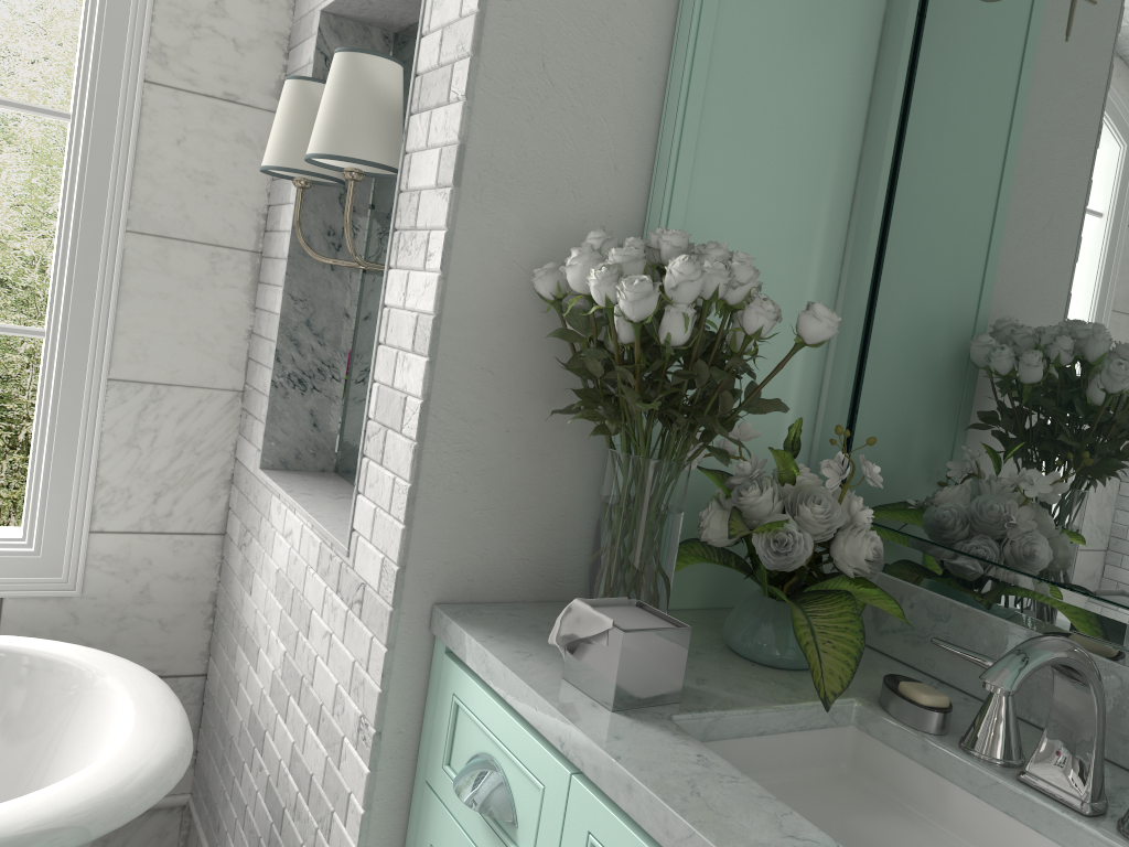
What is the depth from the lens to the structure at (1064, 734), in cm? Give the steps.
Opposite edges: (1061, 636), (1062, 803)
Actual size parallel to the image plane ≈ 19.7 cm
Size in pixels = √((1062 - 1061)² + (803 - 636)²) = 167 px
Focal length ≈ 980 px
Depth = focal length × actual size / size in pixels = 980 × 19.7 / 167 = 115.6 cm
